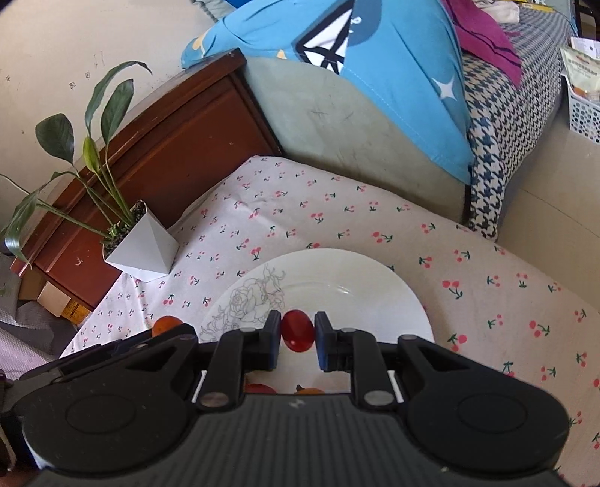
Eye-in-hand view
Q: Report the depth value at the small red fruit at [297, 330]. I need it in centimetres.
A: Approximately 13.0 centimetres.
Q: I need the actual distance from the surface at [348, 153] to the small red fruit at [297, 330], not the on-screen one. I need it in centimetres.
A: Straight line: 27.4 centimetres.
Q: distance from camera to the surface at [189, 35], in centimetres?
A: 55.4 centimetres from the camera.
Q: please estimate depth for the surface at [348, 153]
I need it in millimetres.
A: The camera is 338 millimetres from the surface at [348, 153].
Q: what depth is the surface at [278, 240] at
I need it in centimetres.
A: 29.9 centimetres or so.
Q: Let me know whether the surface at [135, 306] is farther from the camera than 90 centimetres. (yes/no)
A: no
